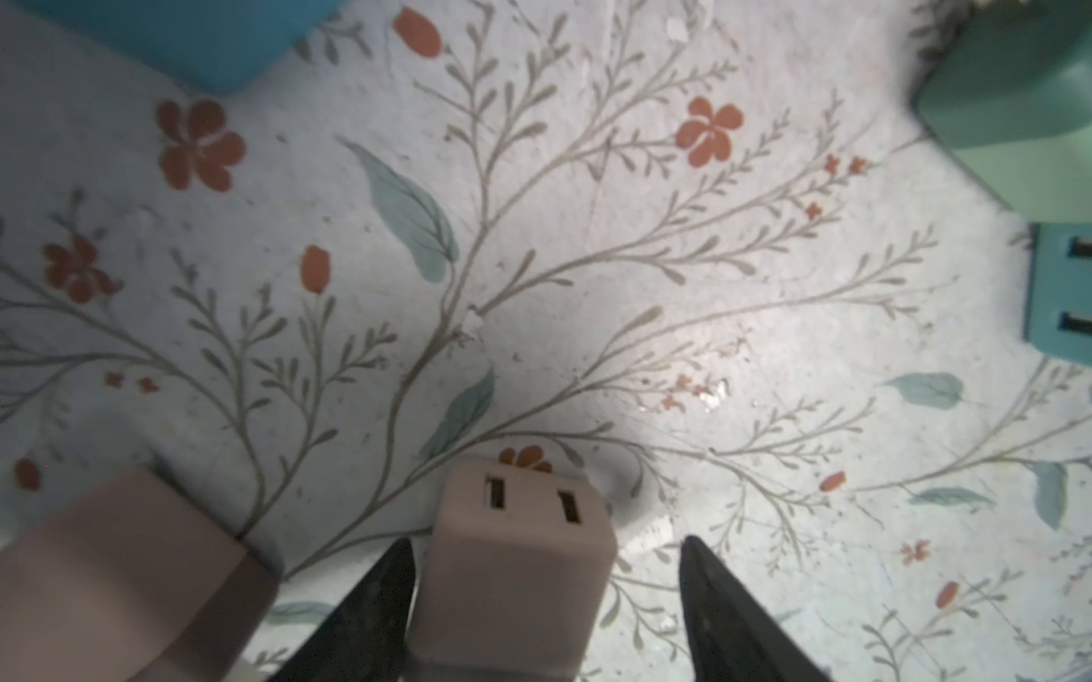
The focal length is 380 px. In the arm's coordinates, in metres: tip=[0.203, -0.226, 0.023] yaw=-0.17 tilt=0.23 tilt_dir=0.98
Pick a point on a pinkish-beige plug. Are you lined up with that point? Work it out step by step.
Pinkish-beige plug: pixel (513, 567)
Spot straight below the gripper: (543, 562)
Gap right in the image ≈ -0.007 m
Gap up in the image ≈ 0.011 m
Image right, in the arm's axes = (cos(yaw), sin(yaw)) = (cos(-0.17), sin(-0.17)) = (0.986, -0.169)
Image up, in the arm's axes = (-sin(yaw), cos(yaw)) = (0.169, 0.986)
Move = gap right × image right + gap up × image up = -0.007 × (0.986, -0.169) + 0.011 × (0.169, 0.986) = (-0.005, 0.012) m
New position = tip + move = (0.203, -0.226) + (-0.005, 0.012) = (0.198, -0.214) m
Distance to move = √((-0.005)² + 0.012²) = 0.013 m
Lined up (within 0.02 m)? 0.013 < 0.02, so yes
